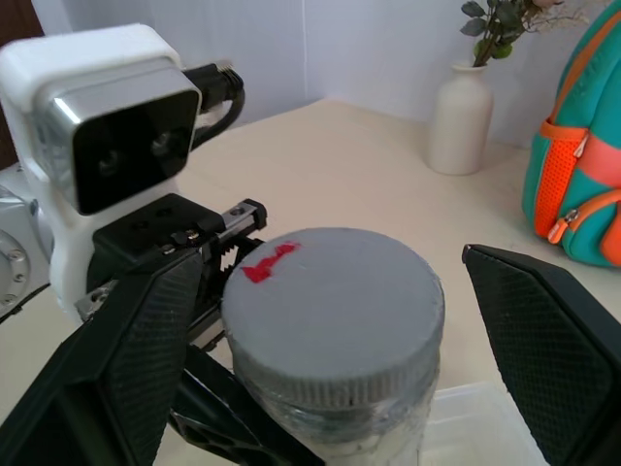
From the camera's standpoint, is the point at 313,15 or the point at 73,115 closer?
the point at 73,115

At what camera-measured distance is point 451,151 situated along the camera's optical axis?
1.725 ft

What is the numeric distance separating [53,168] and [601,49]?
40.5cm

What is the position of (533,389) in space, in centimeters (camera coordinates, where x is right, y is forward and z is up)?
(4.4, 7.3, -3.1)

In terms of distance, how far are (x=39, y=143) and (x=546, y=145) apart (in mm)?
393

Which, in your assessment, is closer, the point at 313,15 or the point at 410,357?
the point at 410,357

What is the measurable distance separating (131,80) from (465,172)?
0.512 meters

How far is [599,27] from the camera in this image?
1.100 feet

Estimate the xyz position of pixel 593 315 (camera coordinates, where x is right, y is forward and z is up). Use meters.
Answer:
(0.049, 0.064, -0.015)

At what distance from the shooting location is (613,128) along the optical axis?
1.059 feet

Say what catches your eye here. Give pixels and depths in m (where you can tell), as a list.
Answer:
- lid (330,310): 0.078 m
- clear box (474,422)

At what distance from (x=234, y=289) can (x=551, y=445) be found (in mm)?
68

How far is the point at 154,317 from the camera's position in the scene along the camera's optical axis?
0.237 ft

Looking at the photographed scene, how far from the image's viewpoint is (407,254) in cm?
9.2

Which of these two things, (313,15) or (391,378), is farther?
(313,15)

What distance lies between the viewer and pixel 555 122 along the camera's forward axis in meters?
0.352

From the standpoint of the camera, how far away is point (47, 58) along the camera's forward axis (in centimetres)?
9.2

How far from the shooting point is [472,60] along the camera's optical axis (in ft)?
1.661
